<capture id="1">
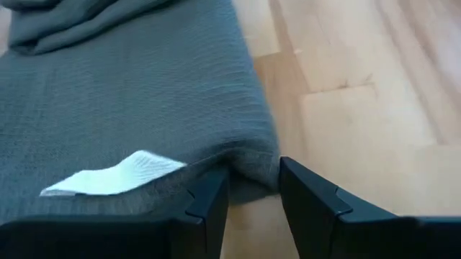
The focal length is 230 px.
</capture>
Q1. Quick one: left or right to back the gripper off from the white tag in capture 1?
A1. Right.

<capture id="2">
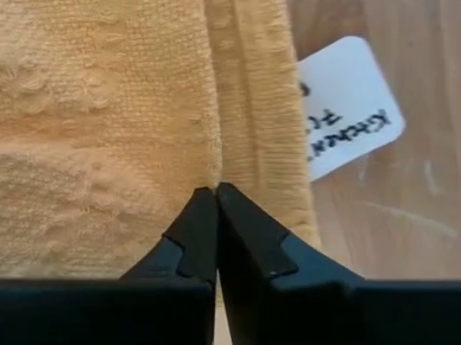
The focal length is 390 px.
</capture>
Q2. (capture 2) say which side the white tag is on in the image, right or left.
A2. Right.

